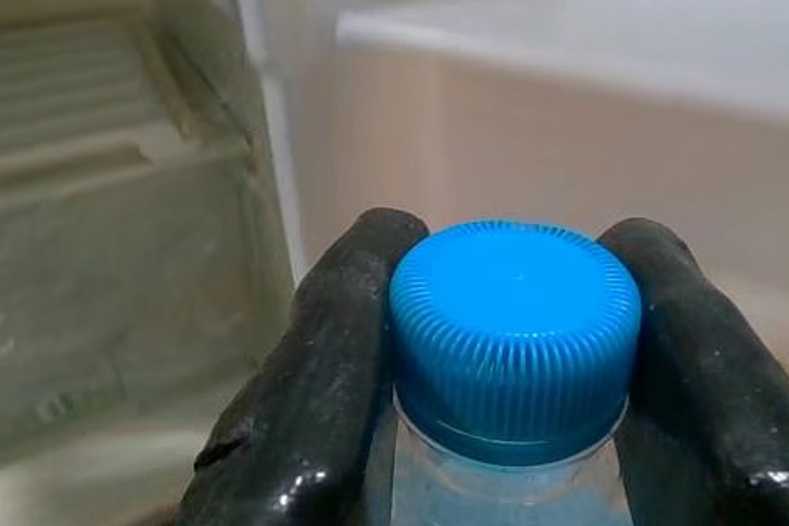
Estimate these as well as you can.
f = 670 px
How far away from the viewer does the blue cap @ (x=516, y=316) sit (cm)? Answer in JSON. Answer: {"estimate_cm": 7.3}
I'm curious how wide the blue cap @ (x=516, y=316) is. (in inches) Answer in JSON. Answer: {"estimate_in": 1.0}
